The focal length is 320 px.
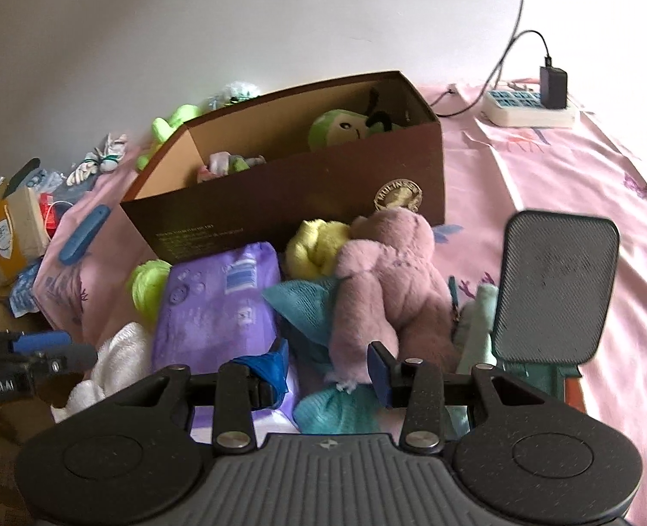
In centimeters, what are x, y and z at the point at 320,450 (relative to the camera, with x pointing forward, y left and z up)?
(5.3, 0.1, -3.5)

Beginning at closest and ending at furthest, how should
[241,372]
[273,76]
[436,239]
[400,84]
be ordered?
[241,372] < [436,239] < [400,84] < [273,76]

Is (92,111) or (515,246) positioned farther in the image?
(92,111)

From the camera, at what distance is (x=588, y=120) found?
383 mm

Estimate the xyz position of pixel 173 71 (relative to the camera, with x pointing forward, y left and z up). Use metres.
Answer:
(0.608, 0.360, 0.457)

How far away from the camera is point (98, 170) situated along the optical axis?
74.2 cm

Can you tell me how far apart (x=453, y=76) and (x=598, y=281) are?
2.043 ft

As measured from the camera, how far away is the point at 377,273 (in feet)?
0.71

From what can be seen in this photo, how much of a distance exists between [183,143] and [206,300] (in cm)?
29.9

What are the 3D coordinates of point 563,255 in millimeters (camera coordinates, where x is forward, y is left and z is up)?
(129, -120, 4)

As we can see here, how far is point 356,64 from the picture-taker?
583 mm

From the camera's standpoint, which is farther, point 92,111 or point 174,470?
point 92,111

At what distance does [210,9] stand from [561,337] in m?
0.78

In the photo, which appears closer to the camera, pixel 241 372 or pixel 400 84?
pixel 241 372

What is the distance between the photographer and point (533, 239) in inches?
5.27

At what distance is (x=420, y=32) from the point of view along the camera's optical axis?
508 mm

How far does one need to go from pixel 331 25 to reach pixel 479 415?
69.2 cm

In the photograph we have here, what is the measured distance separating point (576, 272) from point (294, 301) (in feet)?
0.57

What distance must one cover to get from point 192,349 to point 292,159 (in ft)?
0.52

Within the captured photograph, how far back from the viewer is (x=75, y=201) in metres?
0.64

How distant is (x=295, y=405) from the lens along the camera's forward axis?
0.18m

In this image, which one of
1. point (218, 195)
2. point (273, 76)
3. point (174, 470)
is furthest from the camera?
point (273, 76)

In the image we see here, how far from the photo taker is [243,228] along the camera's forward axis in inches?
11.71
